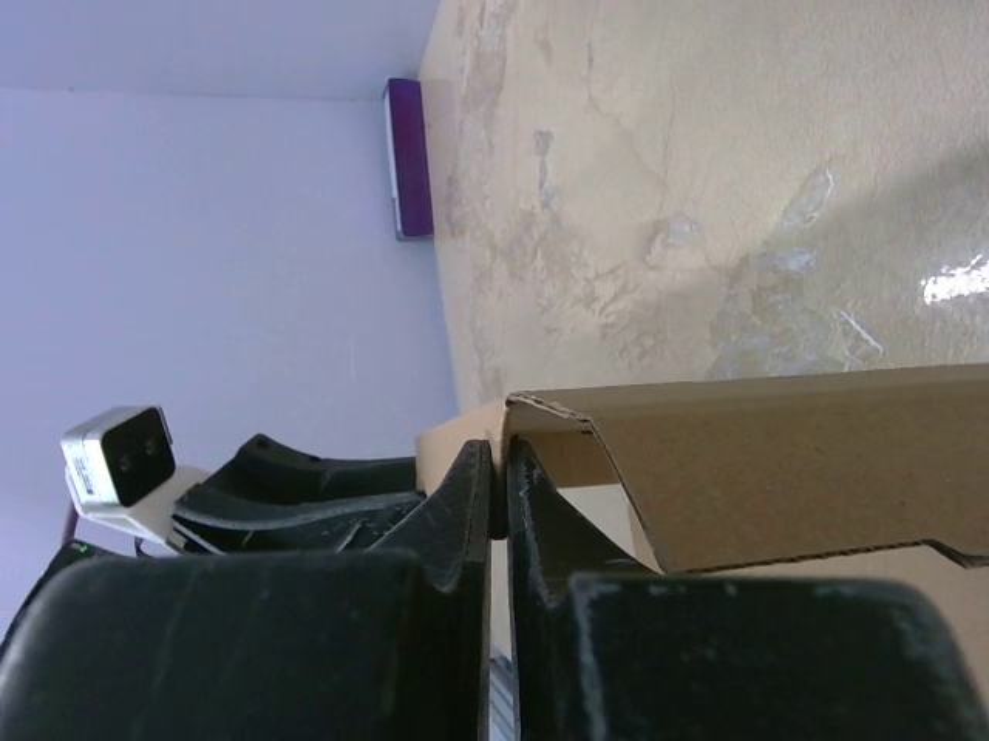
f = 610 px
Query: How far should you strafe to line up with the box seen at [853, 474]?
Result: For the box seen at [853, 474]: 2.5 in to the right.
